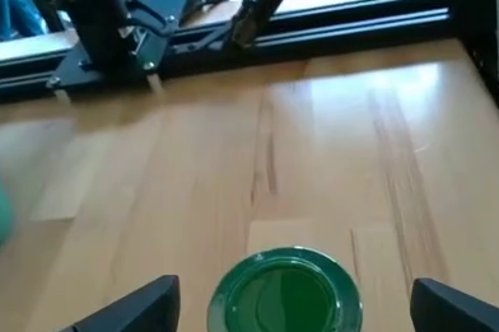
Question: how far away is the jar seen at (284, 316) from the camera in this shot
No need to be exact.
Answer: 12 cm

